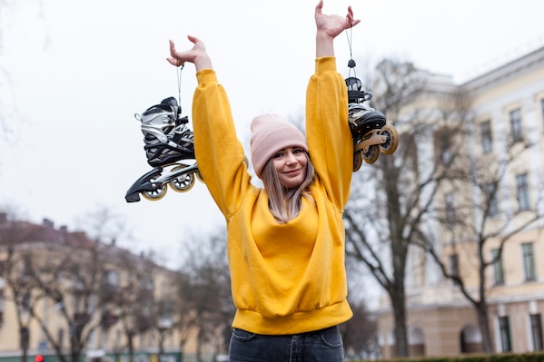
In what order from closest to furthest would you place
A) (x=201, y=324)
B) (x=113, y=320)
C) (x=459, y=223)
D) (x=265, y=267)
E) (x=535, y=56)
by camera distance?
(x=265, y=267)
(x=459, y=223)
(x=535, y=56)
(x=201, y=324)
(x=113, y=320)

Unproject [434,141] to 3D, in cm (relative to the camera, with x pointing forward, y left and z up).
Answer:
(2515, -587, 141)

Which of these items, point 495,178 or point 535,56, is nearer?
point 495,178

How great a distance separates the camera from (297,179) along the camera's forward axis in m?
3.23

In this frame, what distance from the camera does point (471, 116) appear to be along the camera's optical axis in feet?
91.3

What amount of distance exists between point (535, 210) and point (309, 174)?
22416 mm

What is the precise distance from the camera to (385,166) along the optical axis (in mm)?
23621

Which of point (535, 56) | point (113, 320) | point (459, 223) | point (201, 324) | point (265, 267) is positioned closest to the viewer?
point (265, 267)

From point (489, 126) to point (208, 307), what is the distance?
58.8 ft

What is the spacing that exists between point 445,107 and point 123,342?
41.4 m

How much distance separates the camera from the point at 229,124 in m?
3.30

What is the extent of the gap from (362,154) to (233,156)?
24.9 inches

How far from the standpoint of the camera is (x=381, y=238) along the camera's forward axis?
24.5m

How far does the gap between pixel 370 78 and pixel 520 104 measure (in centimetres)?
1216

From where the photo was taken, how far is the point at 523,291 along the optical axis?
32.7 metres

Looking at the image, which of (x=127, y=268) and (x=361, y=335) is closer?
(x=127, y=268)

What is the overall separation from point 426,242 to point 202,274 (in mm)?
18289

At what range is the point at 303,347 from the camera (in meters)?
2.95

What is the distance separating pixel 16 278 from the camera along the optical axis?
102 feet

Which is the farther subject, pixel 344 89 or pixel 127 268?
pixel 127 268

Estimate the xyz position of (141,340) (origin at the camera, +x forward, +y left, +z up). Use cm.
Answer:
(6075, 1144, -1398)

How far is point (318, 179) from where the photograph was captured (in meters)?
3.30

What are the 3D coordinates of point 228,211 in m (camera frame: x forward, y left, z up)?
(3.26, 0.20, -0.14)
